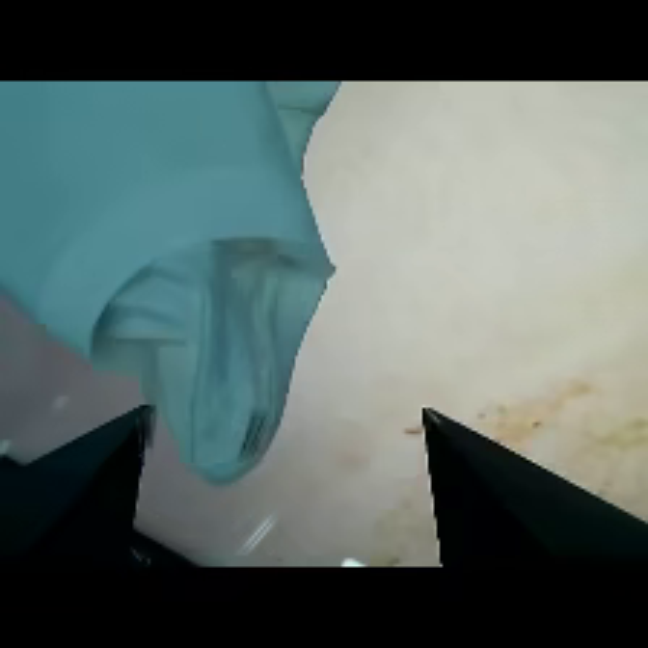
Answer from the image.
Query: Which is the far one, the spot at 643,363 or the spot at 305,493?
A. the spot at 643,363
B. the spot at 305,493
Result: B
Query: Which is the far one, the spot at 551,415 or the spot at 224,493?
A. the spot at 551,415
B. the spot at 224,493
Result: B
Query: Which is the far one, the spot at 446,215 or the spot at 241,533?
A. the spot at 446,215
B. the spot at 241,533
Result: B
